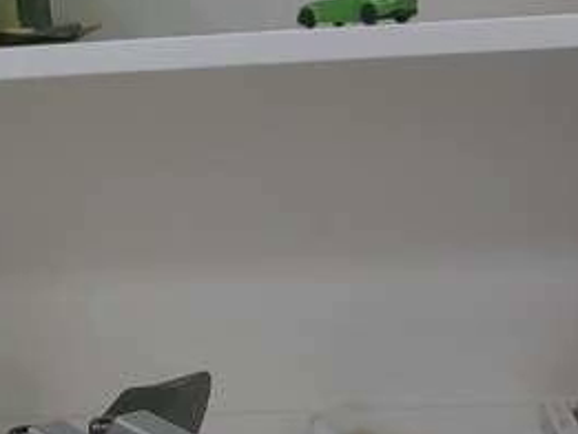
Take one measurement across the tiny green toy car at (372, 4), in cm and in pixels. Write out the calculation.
Physical size ~ 7.4 cm
Edges: (303, 8), (416, 2)
Size in pixels = sqrt((416 - 303)**2 + (8 - 2)**2) = 113 px
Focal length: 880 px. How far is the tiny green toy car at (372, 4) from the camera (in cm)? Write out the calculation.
Distance from the camera = focal length * physical size / size in pixels = 880 * 7.4 / 113 = 57.6 cm
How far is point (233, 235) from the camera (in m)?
0.77
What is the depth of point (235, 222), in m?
0.77
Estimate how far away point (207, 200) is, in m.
0.76
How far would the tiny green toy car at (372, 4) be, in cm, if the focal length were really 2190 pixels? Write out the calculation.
Distance from the camera = focal length * physical size / size in pixels = 2190 * 7.4 / 113 = 143.4 cm
